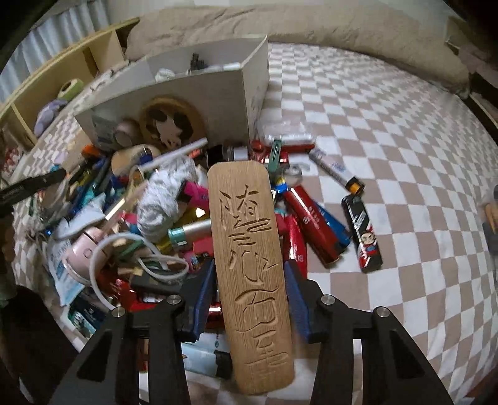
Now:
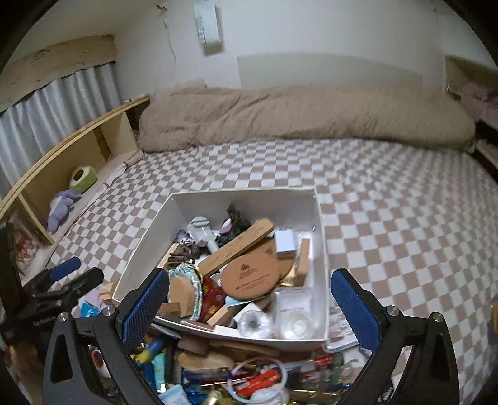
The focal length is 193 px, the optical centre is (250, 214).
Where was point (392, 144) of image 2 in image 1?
[374, 59]
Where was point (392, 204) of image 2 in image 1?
[360, 81]
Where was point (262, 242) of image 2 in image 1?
hidden
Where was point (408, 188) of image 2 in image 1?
[381, 80]
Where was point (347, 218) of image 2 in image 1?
[307, 77]
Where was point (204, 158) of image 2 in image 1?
hidden
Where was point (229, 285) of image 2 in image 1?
hidden
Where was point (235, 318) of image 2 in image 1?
hidden
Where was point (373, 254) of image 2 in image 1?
[331, 98]
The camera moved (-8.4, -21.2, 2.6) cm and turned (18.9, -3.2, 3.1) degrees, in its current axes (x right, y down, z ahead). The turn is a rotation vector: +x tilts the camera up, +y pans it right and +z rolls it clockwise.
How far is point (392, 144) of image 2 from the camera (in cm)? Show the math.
In image 1: (374, 59)
Lens distortion: too large to triangulate
Depth ~ 64.5 cm
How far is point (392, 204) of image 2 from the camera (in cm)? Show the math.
In image 1: (360, 81)
Lens distortion: too large to triangulate
Depth ~ 41.8 cm
